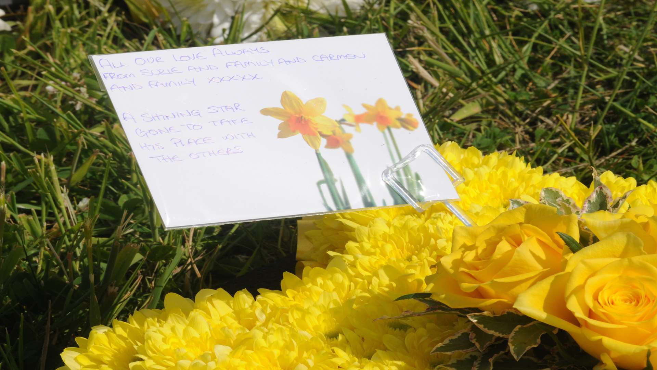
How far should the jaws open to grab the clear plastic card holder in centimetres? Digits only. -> 2.2
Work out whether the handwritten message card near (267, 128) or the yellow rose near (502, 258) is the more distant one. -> handwritten message card
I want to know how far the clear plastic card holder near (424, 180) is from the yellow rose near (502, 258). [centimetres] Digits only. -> 8.3
